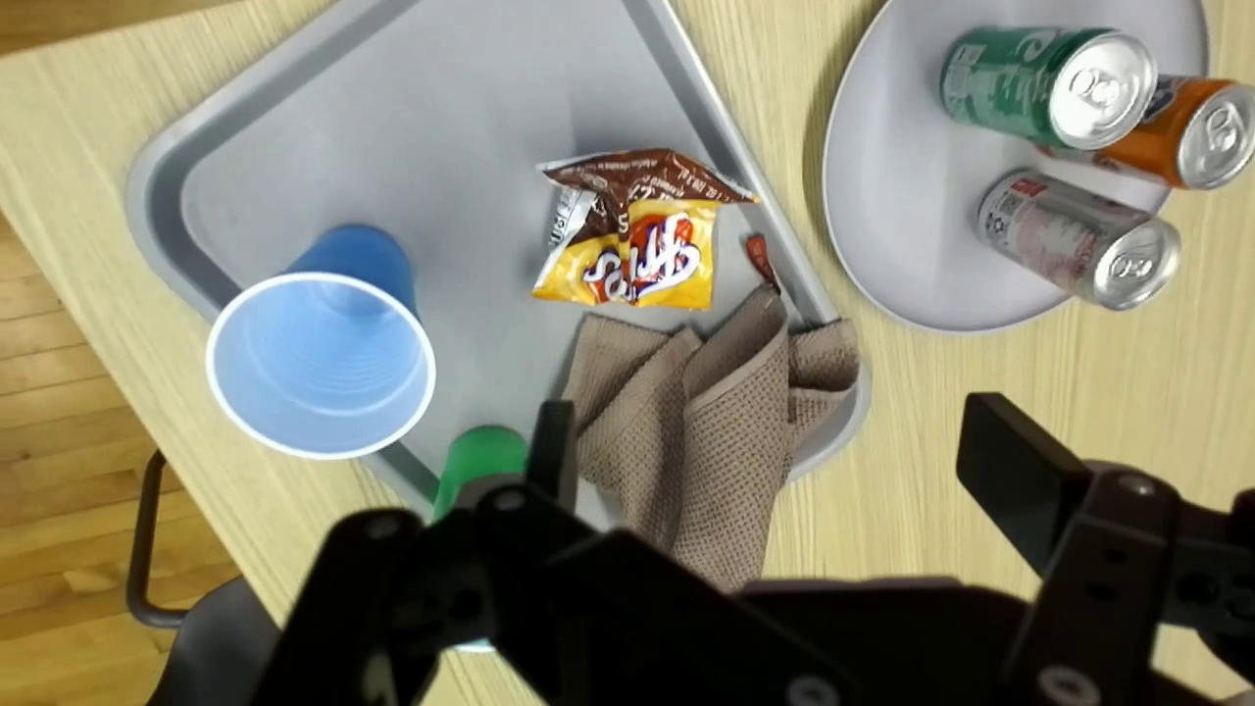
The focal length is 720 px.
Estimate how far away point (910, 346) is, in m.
0.520
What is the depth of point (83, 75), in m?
0.349
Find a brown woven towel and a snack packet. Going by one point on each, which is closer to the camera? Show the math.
Brown woven towel: at (699, 413), depth ≈ 43.1 cm
Snack packet: at (642, 197), depth ≈ 38.0 cm
Depths: 38.0 < 43.1
Closer to the camera: snack packet
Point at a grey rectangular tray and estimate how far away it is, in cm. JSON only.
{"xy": [389, 124], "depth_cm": 38.3}
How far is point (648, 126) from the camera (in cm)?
41.2
